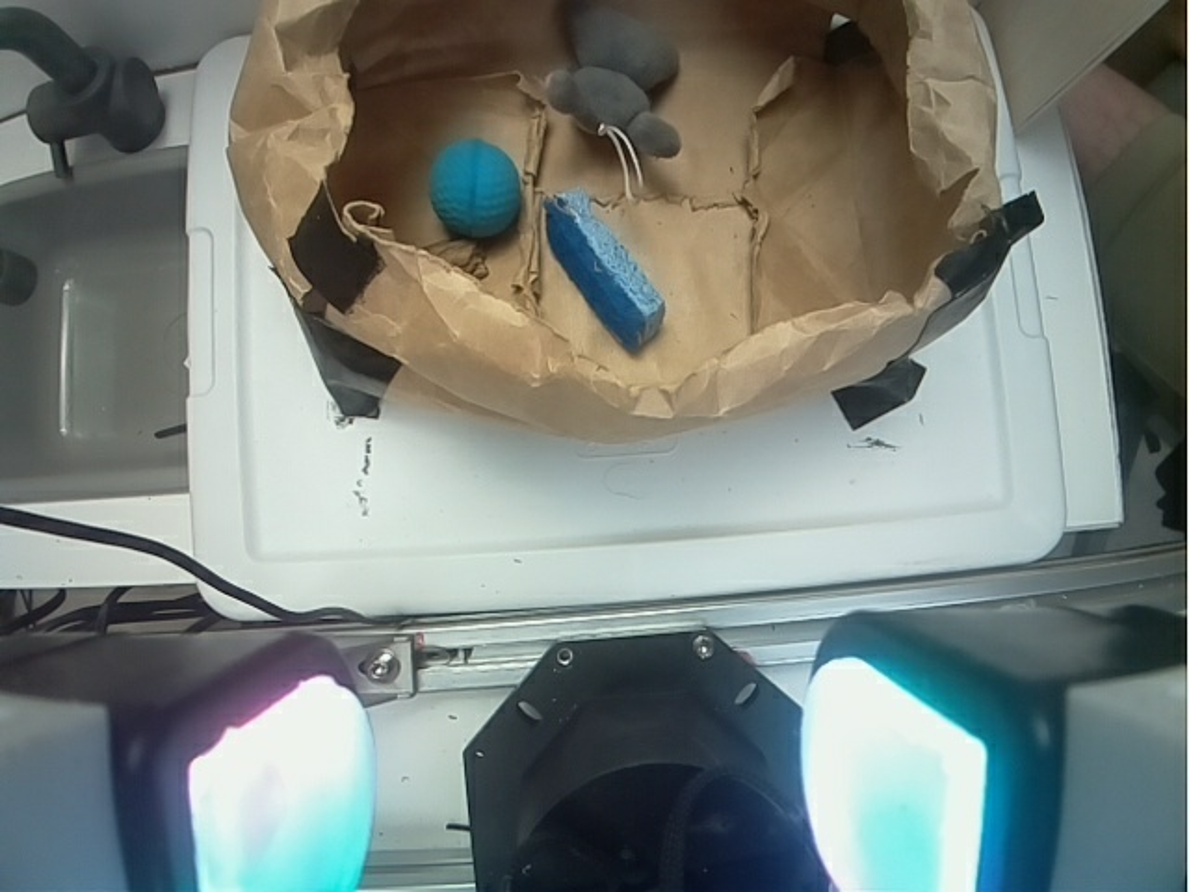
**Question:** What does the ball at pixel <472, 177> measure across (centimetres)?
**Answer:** 4.0 centimetres

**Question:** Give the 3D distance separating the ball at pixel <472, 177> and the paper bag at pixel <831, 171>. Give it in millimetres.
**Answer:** 170 millimetres

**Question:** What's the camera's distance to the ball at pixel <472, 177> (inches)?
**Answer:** 10.7 inches

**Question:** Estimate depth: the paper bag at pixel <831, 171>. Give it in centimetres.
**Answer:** 28.7 centimetres

